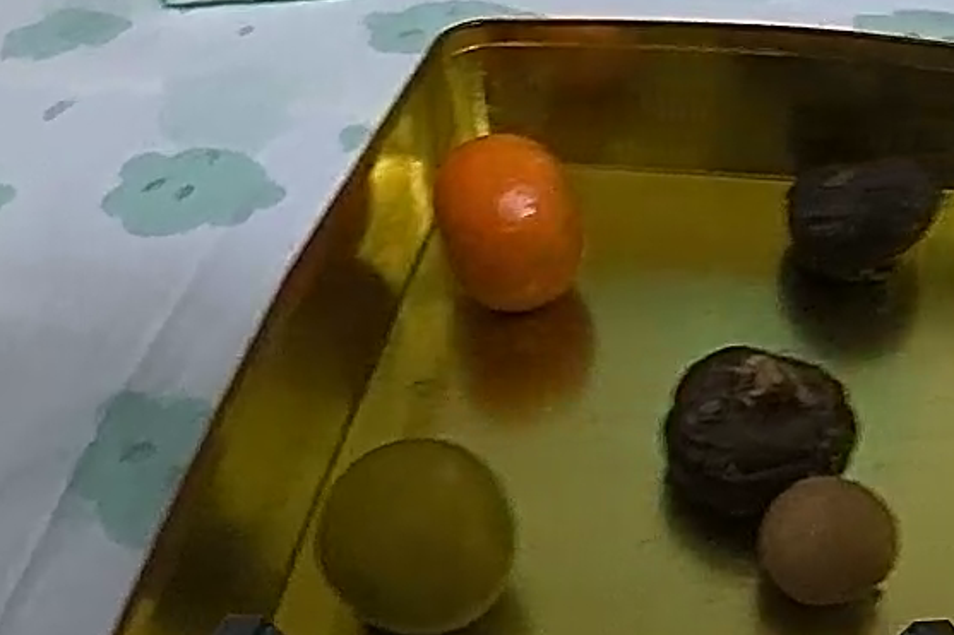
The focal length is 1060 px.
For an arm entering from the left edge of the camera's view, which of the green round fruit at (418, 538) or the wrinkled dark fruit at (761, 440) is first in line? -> The green round fruit
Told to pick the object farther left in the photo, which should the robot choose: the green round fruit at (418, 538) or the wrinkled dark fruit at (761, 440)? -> The green round fruit
